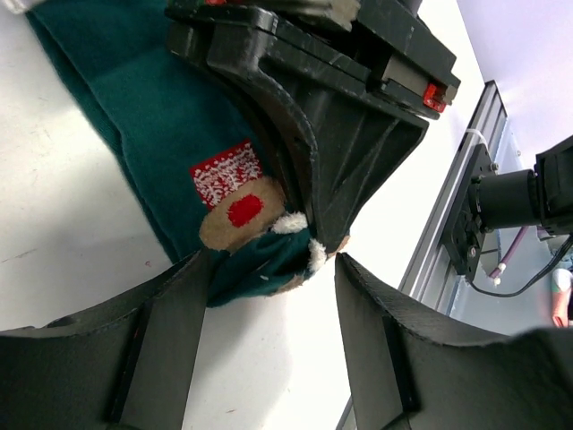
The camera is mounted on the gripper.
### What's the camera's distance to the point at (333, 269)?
23.4 cm

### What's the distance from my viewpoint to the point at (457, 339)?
6.3 cm

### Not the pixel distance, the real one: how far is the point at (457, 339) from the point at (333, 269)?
17.1 cm

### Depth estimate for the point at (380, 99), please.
12.6 cm

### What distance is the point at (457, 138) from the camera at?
43.4 cm

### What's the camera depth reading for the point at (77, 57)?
13.1 cm

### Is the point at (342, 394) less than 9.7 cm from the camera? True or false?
False

